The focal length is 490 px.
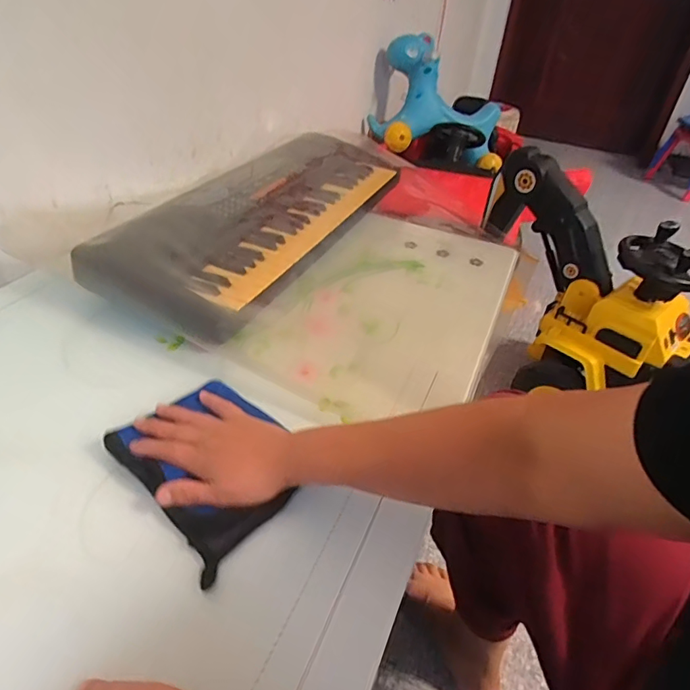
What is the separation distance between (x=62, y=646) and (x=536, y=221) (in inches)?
44.49

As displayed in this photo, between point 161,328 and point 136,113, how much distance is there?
51.0cm

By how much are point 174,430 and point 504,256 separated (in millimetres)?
678

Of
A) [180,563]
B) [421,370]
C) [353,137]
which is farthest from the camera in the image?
[353,137]

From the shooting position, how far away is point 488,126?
6.024ft

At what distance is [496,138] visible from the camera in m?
1.99

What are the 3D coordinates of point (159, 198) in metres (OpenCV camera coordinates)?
(-0.377, -0.298, 1.006)

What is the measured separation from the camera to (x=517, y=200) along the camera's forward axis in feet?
3.71

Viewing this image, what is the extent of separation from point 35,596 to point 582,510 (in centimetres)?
43.3

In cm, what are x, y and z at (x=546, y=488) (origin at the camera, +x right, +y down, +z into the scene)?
(14.9, 10.6, 36.6)

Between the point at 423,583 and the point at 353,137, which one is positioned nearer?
the point at 423,583

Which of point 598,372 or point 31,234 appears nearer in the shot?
point 31,234

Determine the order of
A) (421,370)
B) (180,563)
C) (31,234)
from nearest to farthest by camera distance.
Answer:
(180,563)
(421,370)
(31,234)

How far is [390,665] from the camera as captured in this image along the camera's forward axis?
78.1cm

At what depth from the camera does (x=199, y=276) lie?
2.263 feet

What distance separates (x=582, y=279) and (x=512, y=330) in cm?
40.0

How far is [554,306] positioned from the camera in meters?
1.15

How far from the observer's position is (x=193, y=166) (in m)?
1.07

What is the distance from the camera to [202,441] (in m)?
0.50

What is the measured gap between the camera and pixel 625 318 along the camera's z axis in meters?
1.02

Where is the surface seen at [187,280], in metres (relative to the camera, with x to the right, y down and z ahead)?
(-0.212, -0.088, 0.669)

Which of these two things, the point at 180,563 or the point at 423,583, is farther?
the point at 423,583

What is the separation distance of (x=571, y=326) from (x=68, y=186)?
101.7 cm
